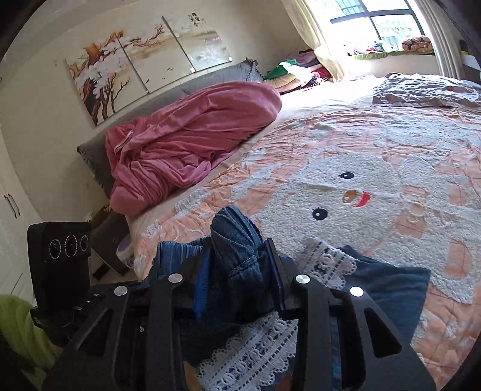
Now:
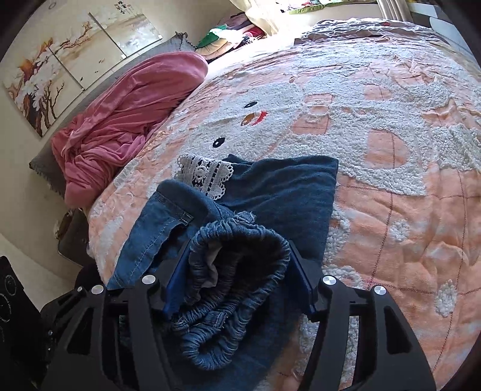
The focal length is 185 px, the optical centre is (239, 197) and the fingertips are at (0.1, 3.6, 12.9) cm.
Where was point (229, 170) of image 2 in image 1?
[352, 266]
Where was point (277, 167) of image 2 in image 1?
[392, 273]
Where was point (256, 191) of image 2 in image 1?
[372, 289]
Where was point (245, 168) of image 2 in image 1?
[364, 265]
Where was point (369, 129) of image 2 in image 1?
[450, 239]
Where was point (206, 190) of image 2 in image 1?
[327, 278]
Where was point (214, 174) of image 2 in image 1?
[337, 265]
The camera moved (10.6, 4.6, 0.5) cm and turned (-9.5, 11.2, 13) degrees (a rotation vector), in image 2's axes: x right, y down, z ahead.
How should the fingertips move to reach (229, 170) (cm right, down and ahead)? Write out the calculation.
Same point in image 1: (352, 266)
Lens distortion: too large to triangulate
Estimated depth ≈ 17.2 cm
Right of the camera = (x − centre x) × depth / focal length = (229 − 239) × 17.2 / 185 = -0.9 cm
Down from the camera = (y − centre y) × depth / focal length = (170 − 197) × 17.2 / 185 = -2.5 cm
Offset = (right, down, depth) − fingertips = (-0.9, -2.5, 17.2) − (0.1, 3.6, 12.9) = (-1.0, -6.1, 4.3) cm
Between the fingers? no
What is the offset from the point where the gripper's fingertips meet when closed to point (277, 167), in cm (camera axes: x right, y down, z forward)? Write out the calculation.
Same point in image 1: (392, 273)
Lens distortion: too large to triangulate
Estimated depth ≈ 15.1 cm
Right of the camera = (x − centre x) × depth / focal length = (277 − 239) × 15.1 / 185 = 3.1 cm
Down from the camera = (y − centre y) × depth / focal length = (167 − 197) × 15.1 / 185 = -2.4 cm
Offset = (right, down, depth) − fingertips = (3.1, -2.4, 15.1) − (0.1, 3.6, 12.9) = (3.0, -6.0, 2.2) cm
Between the fingers? no
